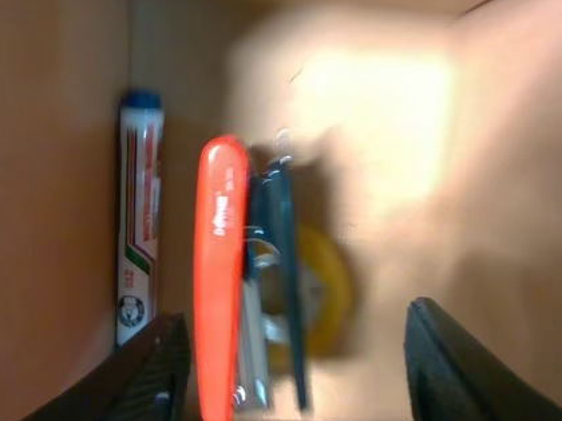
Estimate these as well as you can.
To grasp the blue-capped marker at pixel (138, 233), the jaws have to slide left.
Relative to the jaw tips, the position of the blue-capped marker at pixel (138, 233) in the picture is higher.
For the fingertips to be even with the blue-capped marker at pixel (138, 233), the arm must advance 7 centimetres.
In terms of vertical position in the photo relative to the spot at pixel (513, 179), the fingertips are further down.
